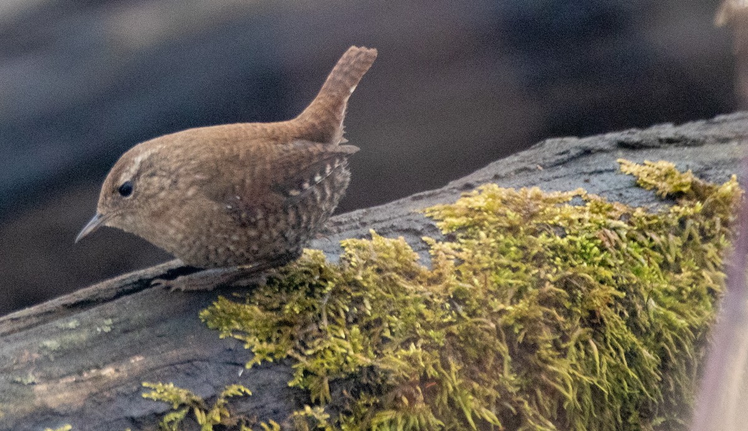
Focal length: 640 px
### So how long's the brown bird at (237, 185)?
about 9.3 centimetres

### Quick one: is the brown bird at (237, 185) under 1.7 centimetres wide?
no

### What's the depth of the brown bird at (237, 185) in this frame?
about 16.6 centimetres

